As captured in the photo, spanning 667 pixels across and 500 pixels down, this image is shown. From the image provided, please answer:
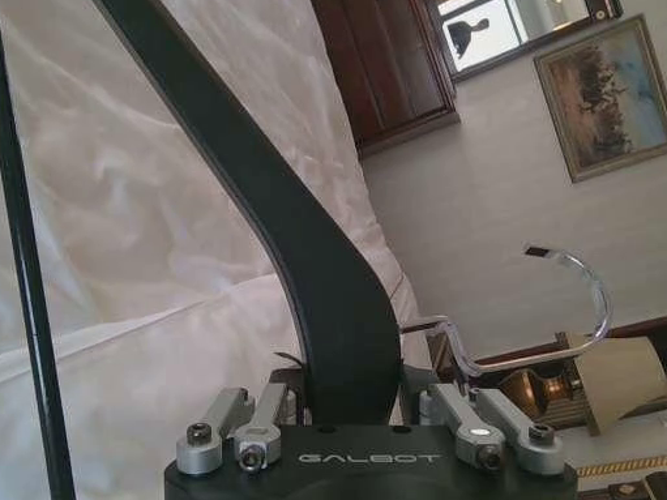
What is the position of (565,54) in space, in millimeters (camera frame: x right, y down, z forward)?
(1393, -1175, 3085)

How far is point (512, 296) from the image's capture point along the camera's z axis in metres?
3.381

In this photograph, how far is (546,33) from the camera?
10.120 ft

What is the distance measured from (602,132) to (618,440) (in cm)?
188.9

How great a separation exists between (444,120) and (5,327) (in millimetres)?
3032

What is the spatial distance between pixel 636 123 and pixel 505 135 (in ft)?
2.403

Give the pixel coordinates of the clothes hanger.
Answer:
[294, 233]

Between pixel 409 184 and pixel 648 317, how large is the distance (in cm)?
171.0

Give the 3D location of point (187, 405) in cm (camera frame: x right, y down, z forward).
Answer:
(-13.1, 14.0, 45.1)

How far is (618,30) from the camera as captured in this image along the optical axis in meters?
2.989

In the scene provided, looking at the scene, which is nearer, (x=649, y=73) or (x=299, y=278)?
(x=299, y=278)

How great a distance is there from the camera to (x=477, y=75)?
10.694 ft

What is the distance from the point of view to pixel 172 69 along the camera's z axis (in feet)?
0.630

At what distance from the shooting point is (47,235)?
41.6 cm

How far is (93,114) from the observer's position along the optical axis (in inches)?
21.09

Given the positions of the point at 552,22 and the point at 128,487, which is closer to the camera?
the point at 128,487

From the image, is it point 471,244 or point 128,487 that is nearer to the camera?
point 128,487

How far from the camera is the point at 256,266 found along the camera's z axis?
0.734 metres
